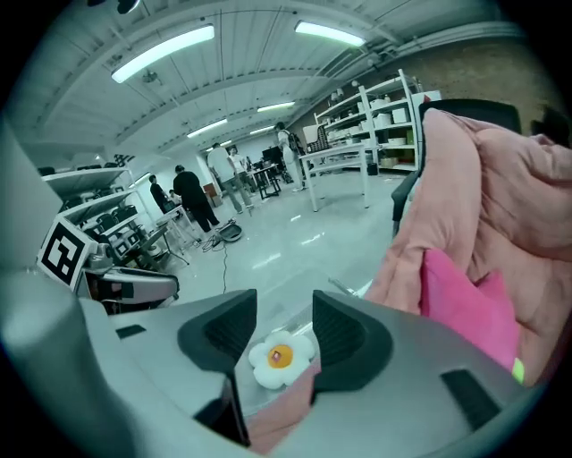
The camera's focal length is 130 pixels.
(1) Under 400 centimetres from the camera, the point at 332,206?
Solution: yes
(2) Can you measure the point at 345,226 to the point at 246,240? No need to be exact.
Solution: approximately 127 centimetres
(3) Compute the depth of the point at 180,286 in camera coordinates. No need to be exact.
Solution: approximately 124 centimetres
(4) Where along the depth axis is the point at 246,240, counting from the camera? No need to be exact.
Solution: approximately 179 centimetres
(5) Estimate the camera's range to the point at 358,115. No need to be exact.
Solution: approximately 235 centimetres
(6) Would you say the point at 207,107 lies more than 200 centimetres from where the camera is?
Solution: yes
